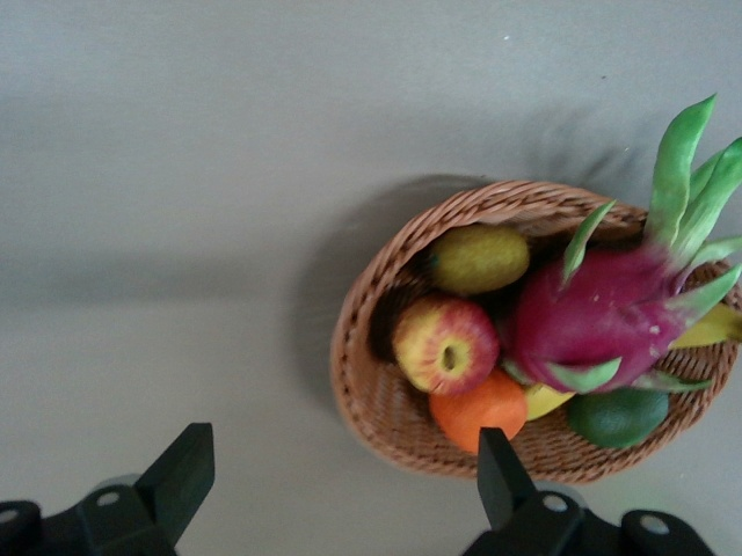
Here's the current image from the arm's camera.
Q1. To grasp the apple at column 444, row 336, what opening width is needed (cm)? Format: JSON
A1. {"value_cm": 6.8}

Q2. Okay, and how long is the yellowish fruit at column 478, row 257 (cm)? Format: JSON
A2. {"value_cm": 6.4}

Q3. Quick one: is the yellowish fruit at column 478, row 257 under 9.6 cm wide? Format: JSON
A3. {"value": true}

Q4. From where this photo was taken, how far away is the yellowish fruit at column 478, row 257 (cm)? Format: JSON
A4. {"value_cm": 28.6}

